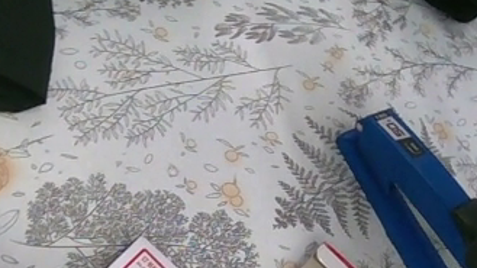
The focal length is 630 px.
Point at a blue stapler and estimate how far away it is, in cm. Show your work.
Pixel: (412, 190)
Edge pixels: (391, 238), (467, 194)
Apparent size = sqrt((467 - 391)^2 + (238 - 194)^2) = 88 px
True size ≈ 5.5 cm
Distance = focal length * true size / apparent size = 630 * 5.5 / 88 = 39.4 cm
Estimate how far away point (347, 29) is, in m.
0.47
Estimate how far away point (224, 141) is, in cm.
39.0
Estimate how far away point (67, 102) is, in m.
0.36
